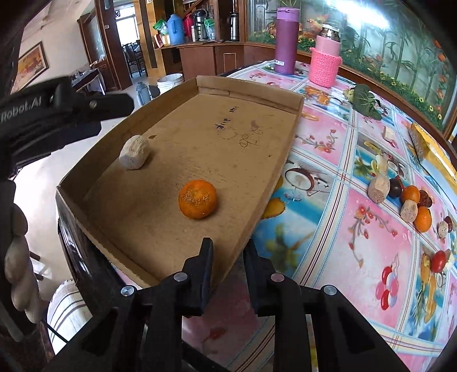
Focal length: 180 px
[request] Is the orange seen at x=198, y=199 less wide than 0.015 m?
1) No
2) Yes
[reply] 1
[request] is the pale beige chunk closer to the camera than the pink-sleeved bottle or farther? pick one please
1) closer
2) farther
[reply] 1
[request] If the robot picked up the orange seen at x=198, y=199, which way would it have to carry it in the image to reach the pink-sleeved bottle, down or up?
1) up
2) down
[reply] 1
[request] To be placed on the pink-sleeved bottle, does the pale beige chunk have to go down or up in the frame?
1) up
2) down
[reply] 1
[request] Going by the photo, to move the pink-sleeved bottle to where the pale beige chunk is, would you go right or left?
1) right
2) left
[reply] 2
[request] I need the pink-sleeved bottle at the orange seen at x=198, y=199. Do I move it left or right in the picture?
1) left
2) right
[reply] 1
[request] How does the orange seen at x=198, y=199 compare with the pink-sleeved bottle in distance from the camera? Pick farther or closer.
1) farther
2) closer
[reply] 2
